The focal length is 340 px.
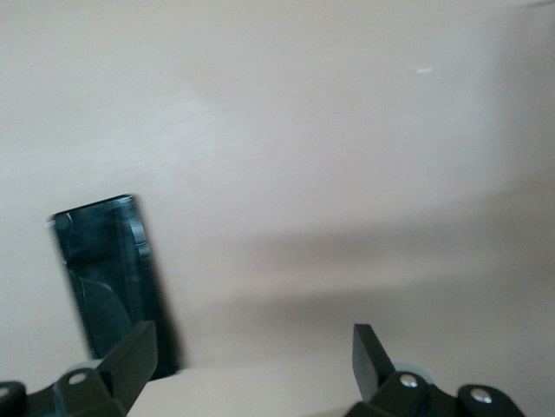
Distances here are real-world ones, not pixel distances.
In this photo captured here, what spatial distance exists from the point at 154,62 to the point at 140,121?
0.050 m

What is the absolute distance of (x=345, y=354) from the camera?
0.959ft

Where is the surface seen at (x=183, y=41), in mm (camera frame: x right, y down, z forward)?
(-80, -140, 277)

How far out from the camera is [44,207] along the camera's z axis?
28.4cm

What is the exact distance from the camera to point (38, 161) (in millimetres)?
281

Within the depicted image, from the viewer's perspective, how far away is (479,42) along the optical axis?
10.99 inches

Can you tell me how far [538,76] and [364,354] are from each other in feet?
0.964

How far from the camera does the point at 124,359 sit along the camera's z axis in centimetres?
11.9

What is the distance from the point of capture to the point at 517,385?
29.6 centimetres

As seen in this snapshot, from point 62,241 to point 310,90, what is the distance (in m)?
0.246

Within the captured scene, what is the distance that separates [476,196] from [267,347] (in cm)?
22.2

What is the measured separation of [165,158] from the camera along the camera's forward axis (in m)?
0.282

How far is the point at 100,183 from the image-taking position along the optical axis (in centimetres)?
28.3

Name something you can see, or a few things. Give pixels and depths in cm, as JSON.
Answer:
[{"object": "long black slab phone", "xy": [108, 278], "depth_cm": 28.5}]

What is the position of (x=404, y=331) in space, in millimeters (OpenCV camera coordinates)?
(109, 106, 292)
